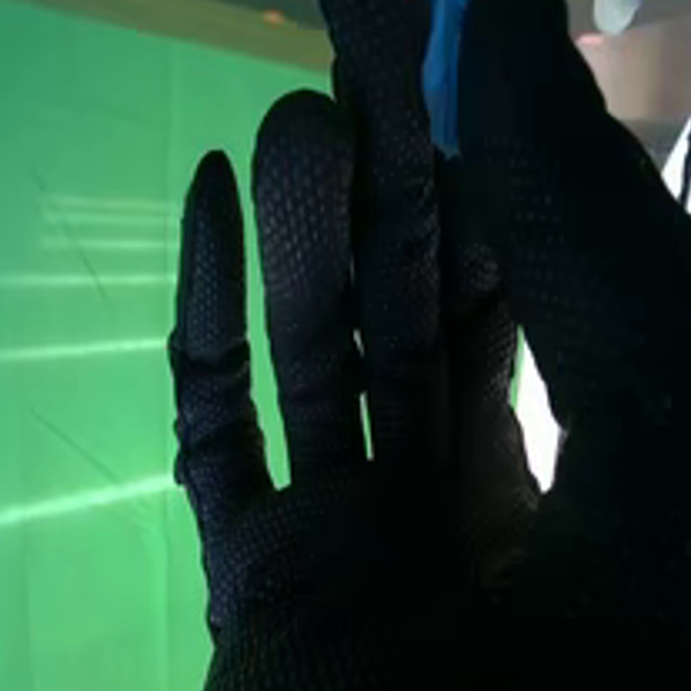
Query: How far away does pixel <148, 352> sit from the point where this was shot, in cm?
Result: 73.5 centimeters from the camera.
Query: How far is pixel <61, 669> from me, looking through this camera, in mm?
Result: Somewhere near 767 millimeters.
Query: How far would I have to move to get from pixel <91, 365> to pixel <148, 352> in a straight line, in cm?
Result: It's about 9.3 centimeters.
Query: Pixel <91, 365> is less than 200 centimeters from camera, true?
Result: Yes.
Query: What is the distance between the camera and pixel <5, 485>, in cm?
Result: That's 67.8 centimeters.
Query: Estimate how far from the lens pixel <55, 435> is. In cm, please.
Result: Maybe 69.3 centimeters.
